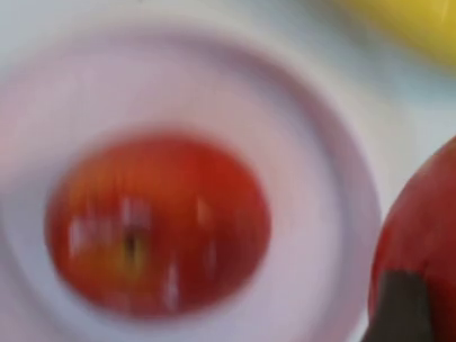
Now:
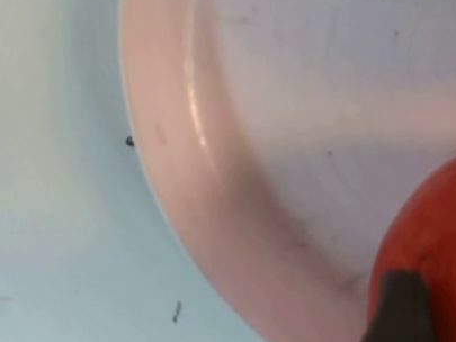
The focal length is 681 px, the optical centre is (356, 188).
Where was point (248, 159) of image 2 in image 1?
[56, 327]
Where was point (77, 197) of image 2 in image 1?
out of view
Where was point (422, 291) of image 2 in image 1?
on the gripper
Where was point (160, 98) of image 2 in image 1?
out of view
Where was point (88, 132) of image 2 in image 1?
out of view
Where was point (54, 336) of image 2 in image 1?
out of view
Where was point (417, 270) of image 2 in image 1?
on the gripper
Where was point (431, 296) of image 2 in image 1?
on the gripper
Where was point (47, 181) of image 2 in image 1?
out of view
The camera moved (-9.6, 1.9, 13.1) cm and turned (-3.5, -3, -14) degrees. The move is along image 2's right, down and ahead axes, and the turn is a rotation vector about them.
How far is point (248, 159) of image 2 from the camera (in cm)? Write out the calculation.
Match in image 1: (56, 327)
Lens distortion: small
Corrected for the turn = (56, 327) rotated by (3.5, 3, 14) degrees = (81, 212)
Parallax in x = 81 - 248 = -167 px
Pixels from centre = 81 - 356 = -275 px
Depth = (focal length * move right - pixels from centre * move ahead) / parallax = (681 * (-9.6) - (-275) * 13.1) / (-167) = (-6537.6 - (-3602.5)) / (-167) = -2935.1 / (-167) = 17.6 cm
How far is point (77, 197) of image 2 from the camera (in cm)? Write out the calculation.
Match in image 1: out of view, so can't triangulate
Estimated depth ≈ 19.5 cm
